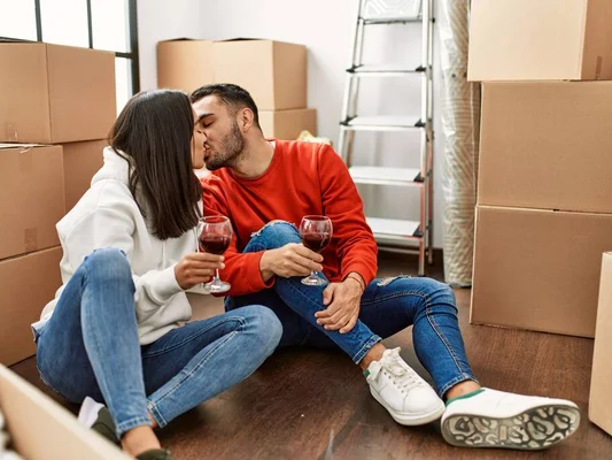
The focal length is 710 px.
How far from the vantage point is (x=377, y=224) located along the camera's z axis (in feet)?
11.7

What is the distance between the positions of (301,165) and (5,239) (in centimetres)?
94

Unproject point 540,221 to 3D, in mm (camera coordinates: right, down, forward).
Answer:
(841, -31, 2520)

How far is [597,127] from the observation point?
2.41m

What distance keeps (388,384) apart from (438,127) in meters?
2.11

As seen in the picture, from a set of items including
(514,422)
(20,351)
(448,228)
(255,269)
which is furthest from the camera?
(448,228)

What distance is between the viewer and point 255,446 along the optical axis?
5.66ft

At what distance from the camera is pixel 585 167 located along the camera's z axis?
2.44 m

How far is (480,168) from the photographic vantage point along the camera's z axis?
2590 millimetres

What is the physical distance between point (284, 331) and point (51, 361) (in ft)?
2.51

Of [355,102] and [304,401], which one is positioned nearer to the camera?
[304,401]

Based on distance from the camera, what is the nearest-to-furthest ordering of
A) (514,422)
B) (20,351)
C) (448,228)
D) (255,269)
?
(514,422), (255,269), (20,351), (448,228)

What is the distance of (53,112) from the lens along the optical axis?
2363mm

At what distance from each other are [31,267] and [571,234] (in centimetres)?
184

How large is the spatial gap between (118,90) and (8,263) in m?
1.72

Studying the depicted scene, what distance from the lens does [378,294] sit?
2.12m

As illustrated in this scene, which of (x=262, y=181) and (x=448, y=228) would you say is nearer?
(x=262, y=181)

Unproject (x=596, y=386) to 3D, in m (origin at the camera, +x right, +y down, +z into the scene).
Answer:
(0.74, 0.40, 1.78)

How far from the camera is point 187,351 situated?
176 cm

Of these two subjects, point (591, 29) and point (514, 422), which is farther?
point (591, 29)

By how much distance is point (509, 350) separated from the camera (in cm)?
240

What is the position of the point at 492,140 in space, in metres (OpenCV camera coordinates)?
(0.68, -0.32, 2.56)

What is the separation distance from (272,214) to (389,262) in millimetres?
1625
